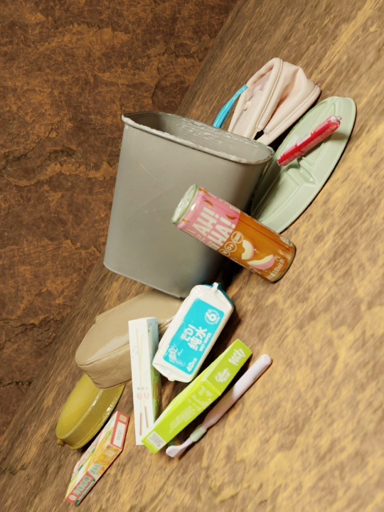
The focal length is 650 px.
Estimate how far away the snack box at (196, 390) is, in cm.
76.2
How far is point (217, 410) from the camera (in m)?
0.721
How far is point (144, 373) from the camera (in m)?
0.841
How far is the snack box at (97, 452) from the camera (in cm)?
107.9
